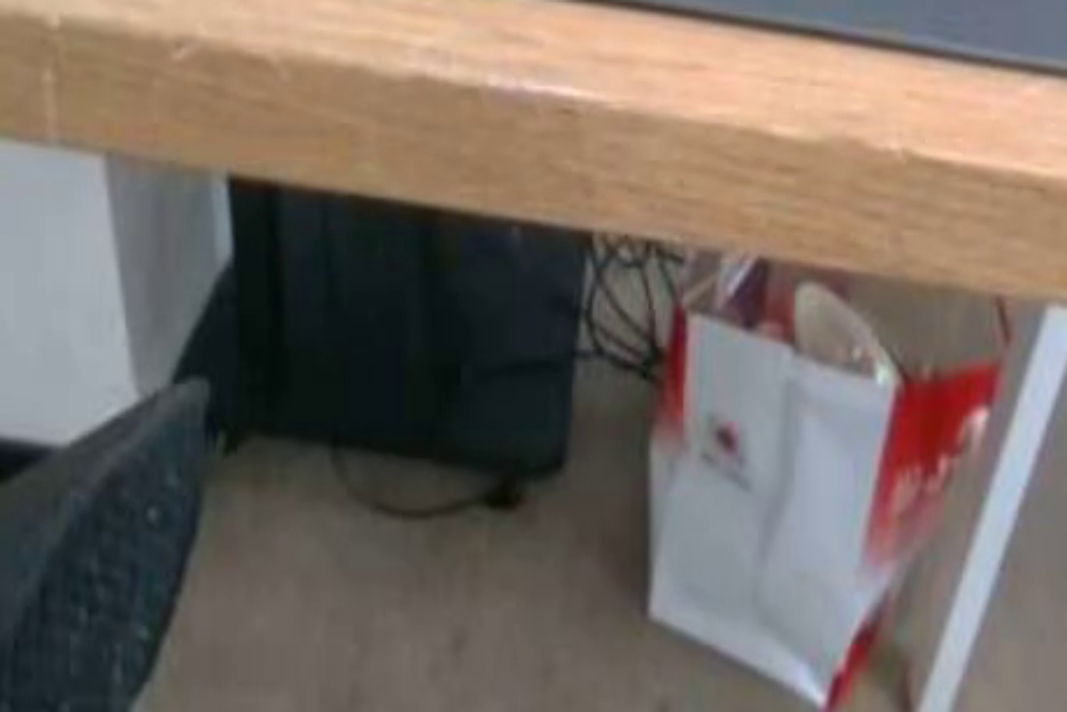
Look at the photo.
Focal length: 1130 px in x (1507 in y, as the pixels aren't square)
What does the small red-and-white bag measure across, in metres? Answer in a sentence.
Width-wise, the small red-and-white bag comes in at 0.271 m.
